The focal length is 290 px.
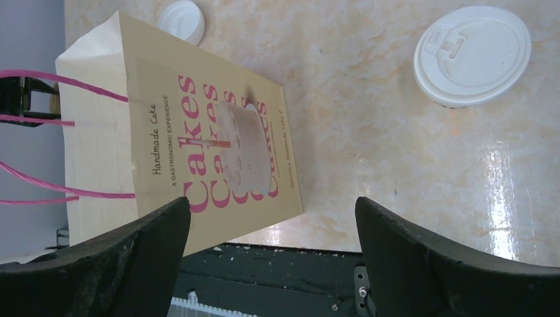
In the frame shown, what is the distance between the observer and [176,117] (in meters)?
0.259

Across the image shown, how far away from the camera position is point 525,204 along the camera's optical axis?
322mm

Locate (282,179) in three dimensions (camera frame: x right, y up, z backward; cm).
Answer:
(0.3, -2.7, -41.2)

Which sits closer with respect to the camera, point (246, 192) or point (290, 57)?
point (246, 192)

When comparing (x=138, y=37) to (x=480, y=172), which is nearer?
(x=138, y=37)

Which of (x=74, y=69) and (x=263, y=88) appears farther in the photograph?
(x=263, y=88)

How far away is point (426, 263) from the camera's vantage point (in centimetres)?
7.7

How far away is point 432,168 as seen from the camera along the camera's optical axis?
0.366 meters

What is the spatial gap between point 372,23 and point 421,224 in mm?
286

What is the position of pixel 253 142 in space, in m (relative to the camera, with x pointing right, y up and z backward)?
(-0.034, 0.023, -0.362)

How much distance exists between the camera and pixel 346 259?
1.361 ft

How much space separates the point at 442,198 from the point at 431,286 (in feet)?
1.086

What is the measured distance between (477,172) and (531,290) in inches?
14.04

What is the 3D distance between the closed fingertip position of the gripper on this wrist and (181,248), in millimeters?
50

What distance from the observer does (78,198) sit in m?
0.263

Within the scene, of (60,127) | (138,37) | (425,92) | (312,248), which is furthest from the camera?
(60,127)

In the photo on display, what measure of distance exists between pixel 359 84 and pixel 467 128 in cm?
14.9

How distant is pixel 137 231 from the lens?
93mm

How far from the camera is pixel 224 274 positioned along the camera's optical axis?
1.691 feet

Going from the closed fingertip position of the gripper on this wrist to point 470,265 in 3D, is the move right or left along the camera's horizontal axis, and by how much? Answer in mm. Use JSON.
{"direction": "right", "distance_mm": 47}

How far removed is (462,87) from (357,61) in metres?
0.187

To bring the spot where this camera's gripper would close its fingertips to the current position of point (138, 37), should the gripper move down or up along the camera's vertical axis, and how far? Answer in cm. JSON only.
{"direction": "up", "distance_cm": 12.4}

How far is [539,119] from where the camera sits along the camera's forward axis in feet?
1.041

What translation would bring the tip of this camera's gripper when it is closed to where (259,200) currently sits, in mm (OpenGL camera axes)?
(-22, -29, -204)

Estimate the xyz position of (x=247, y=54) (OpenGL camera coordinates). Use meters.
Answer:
(-0.058, 0.186, -0.499)

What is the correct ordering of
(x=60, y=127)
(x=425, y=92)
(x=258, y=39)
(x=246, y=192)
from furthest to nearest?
(x=60, y=127), (x=258, y=39), (x=246, y=192), (x=425, y=92)

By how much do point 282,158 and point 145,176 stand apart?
22.8 cm
